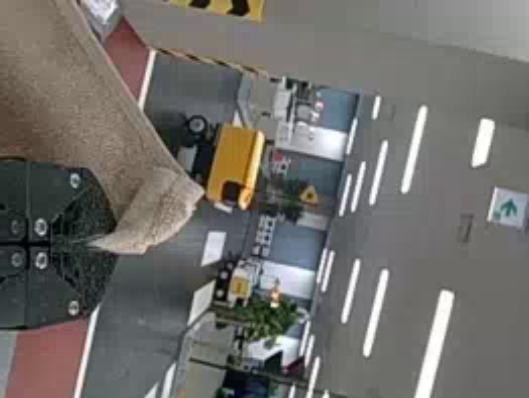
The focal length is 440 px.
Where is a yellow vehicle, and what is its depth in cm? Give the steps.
Location: (231, 146)
Edges: (212, 201), (228, 125)
Size in pixels = √((228 − 212)² + (201 − 125)²) = 78 px
Real size ≈ 71.2 cm
Distance from the camera = focal length × real size ÷ size in pixels = 440 × 71.2 ÷ 78 = 401.6 cm
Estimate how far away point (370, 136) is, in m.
10.758
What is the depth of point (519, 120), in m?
2.602
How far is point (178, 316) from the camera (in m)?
5.833
